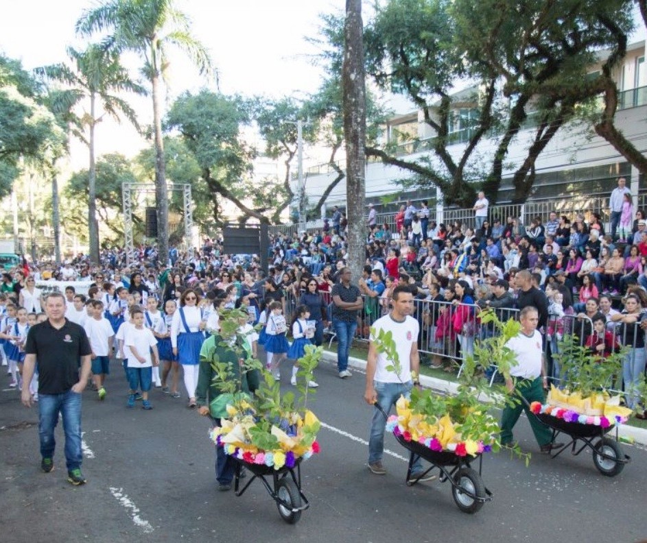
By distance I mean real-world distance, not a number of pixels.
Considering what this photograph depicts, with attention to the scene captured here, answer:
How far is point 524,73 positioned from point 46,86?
2227 centimetres

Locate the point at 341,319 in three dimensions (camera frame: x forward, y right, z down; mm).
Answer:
(11133, 321, 872)

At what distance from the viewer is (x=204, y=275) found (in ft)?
67.2

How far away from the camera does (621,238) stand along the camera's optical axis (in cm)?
1512

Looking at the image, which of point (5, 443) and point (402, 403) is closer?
point (402, 403)

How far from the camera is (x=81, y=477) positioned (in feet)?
19.8

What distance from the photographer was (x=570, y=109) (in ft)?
58.6

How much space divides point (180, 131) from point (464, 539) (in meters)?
34.9

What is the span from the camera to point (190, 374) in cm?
913

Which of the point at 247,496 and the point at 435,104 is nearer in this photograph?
the point at 247,496

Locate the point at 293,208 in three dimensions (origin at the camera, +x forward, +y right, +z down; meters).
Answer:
(36.28, -1.77, -3.69)

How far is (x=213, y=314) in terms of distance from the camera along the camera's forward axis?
31.6 ft

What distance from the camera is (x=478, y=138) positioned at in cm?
2133

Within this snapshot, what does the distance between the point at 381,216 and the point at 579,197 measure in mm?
8347

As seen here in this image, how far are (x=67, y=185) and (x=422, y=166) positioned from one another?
116 ft

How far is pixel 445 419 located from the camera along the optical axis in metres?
5.22

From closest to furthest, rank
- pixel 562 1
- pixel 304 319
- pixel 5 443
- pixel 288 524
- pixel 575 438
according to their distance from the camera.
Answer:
pixel 288 524 < pixel 575 438 < pixel 5 443 < pixel 304 319 < pixel 562 1

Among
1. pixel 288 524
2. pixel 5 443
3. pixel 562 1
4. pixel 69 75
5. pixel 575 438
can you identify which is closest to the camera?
pixel 288 524

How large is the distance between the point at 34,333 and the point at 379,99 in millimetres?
27147

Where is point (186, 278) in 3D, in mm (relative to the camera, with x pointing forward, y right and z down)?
(20156, -4455, 213)

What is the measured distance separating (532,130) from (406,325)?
1734 centimetres

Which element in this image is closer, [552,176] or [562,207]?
[562,207]

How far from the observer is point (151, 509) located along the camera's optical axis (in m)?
5.46
